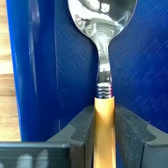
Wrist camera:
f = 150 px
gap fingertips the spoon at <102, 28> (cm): 5.7
